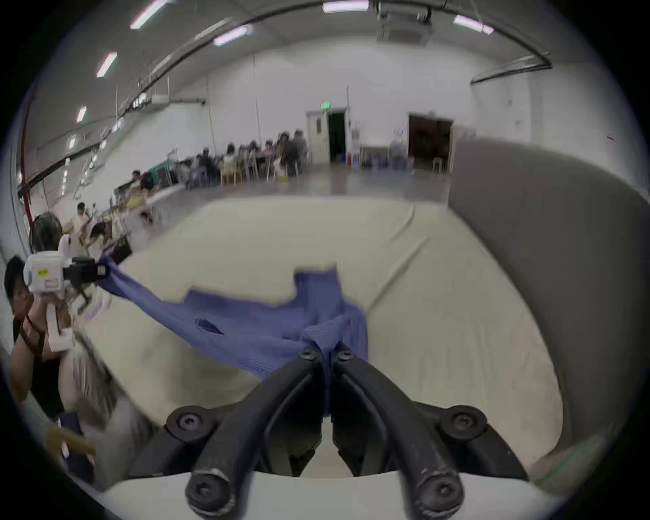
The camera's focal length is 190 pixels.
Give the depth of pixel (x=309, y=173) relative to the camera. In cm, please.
515.6 centimetres
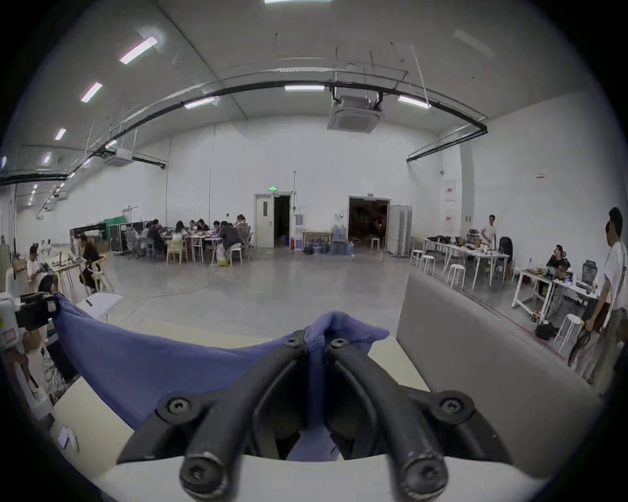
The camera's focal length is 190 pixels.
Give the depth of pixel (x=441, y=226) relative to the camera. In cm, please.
672.2 centimetres
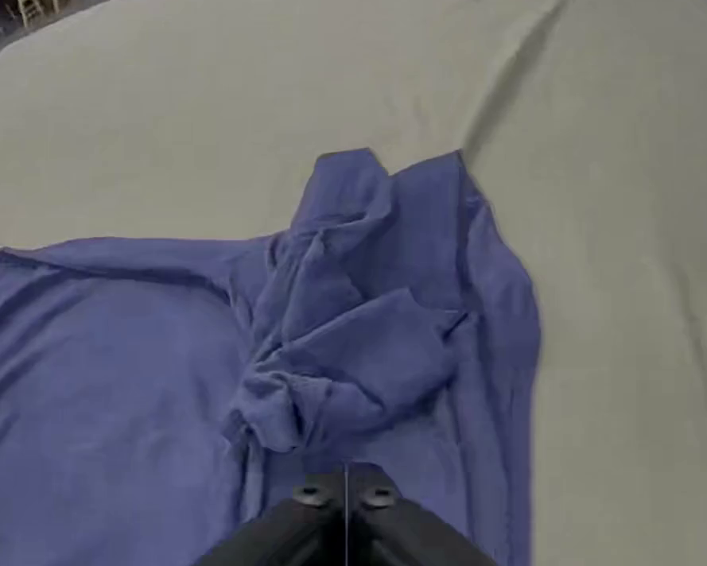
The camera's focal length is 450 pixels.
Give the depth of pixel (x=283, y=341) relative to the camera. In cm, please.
26.4 centimetres
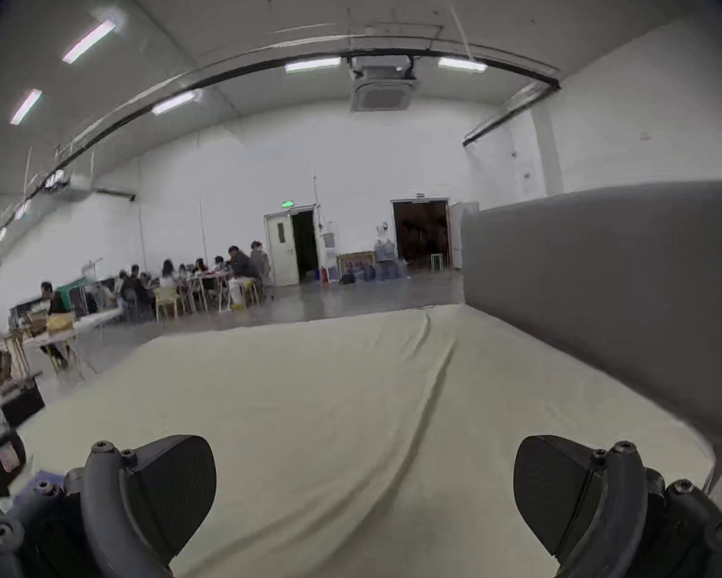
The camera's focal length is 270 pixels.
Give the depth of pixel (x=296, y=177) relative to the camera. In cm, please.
686.6 centimetres
